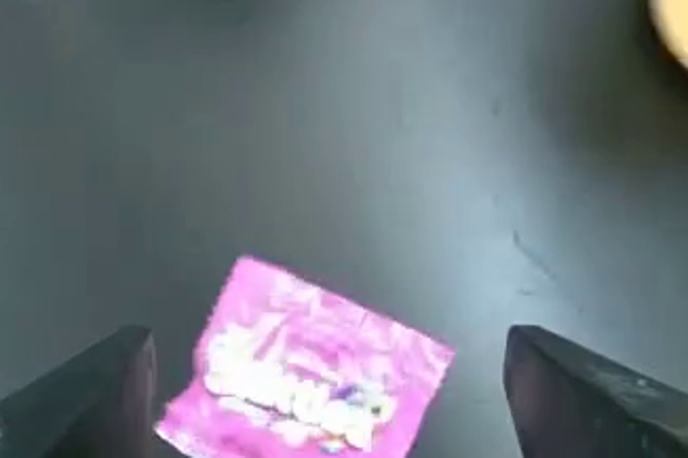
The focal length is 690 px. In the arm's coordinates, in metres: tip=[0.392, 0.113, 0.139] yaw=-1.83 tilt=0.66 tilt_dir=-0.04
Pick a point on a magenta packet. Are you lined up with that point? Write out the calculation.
Magenta packet: at (304, 393)
Where the gripper would land if lowered straight down: (359, 404)
Gap right in the picture ≈ -0.018 m
Gap up in the picture ≈ 0.003 m
Picture right, in the arm's axes = (cos(yaw), sin(yaw)) = (cos(-1.83), sin(-1.83)) = (-0.256, -0.967)
Picture up, in the arm's axes = (-sin(yaw), cos(yaw)) = (0.967, -0.256)
Move = gap right × picture right + gap up × picture up = -0.018 × (-0.256, -0.967) + 0.003 × (0.967, -0.256) = (0.008, 0.017) m
New position = tip + move = (0.392, 0.113) + (0.008, 0.017) = (0.400, 0.130) m
Distance to move = √(0.008² + 0.017²) = 0.019 m
Lined up (within 0.02 m)? 0.019 < 0.02, so yes
